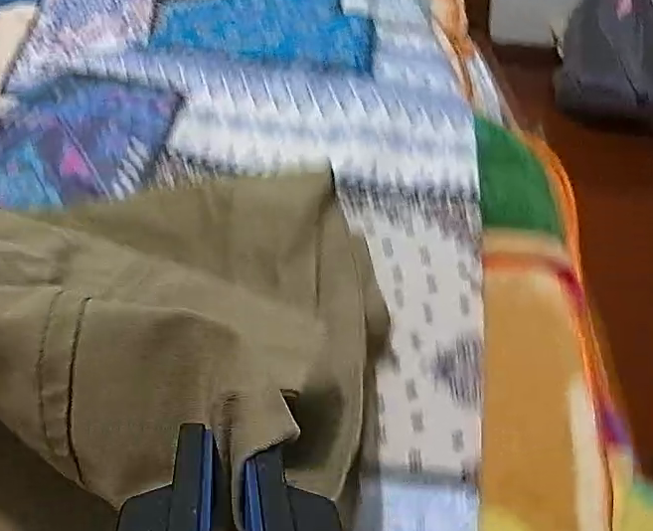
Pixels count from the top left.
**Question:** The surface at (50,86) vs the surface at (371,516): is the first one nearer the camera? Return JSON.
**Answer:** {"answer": false}

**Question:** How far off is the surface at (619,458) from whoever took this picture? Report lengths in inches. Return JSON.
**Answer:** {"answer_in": 12.5}

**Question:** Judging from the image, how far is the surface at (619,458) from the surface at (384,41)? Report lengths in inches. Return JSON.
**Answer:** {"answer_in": 15.8}

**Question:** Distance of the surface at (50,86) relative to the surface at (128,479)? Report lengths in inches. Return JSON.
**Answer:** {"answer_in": 16.2}

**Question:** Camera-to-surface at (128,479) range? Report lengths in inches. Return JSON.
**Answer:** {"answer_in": 5.5}

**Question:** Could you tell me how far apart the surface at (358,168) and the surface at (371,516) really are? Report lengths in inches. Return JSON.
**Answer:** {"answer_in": 10.0}

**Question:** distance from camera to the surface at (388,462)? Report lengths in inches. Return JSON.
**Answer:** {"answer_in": 11.1}

